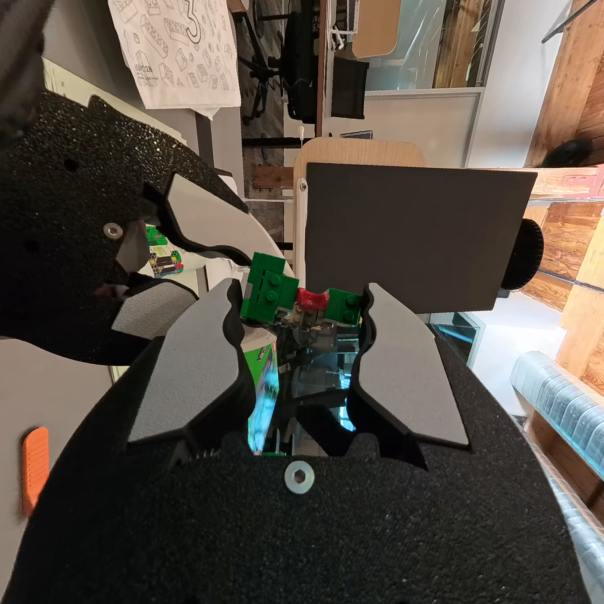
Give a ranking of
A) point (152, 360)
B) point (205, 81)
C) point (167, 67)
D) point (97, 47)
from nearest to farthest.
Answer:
point (152, 360) < point (97, 47) < point (167, 67) < point (205, 81)

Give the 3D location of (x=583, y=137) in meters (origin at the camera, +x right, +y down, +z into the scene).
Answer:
(3.108, -1.823, 2.799)

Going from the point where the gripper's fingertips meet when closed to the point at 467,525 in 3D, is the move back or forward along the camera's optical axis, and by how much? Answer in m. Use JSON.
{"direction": "back", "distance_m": 0.100}

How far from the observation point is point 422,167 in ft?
1.47

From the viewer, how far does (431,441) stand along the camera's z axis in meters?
0.06

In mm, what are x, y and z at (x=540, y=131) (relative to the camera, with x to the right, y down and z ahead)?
(2764, -1976, 2939)

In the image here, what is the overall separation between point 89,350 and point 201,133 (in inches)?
17.10

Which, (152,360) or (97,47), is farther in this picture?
(97,47)

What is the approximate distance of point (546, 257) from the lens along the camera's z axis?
3.18 m

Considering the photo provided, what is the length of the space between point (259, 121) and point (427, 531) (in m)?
3.15

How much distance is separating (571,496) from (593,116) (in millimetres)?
3716

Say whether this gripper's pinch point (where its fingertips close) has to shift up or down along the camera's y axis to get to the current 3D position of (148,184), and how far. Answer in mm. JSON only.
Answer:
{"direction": "up", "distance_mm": 39}

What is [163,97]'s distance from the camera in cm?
27.6

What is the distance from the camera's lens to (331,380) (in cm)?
416.0

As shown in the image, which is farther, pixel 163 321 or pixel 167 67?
pixel 167 67

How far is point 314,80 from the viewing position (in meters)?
1.42

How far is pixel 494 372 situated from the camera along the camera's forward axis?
2.75 meters

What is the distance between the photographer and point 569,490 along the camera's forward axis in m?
2.10

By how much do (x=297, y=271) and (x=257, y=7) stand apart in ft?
10.38

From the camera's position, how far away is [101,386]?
0.26m

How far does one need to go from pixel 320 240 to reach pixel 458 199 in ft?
0.89

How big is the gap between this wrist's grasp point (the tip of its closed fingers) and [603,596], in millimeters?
3104

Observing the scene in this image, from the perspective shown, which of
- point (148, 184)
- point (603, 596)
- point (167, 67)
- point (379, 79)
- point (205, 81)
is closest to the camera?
point (148, 184)

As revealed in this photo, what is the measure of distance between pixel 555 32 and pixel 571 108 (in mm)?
759

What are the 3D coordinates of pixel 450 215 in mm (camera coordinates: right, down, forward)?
(285, -166, 484)

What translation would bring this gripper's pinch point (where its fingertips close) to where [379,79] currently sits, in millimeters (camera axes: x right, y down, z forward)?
(962, -2756, 3001)

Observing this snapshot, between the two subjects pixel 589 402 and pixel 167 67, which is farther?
pixel 589 402
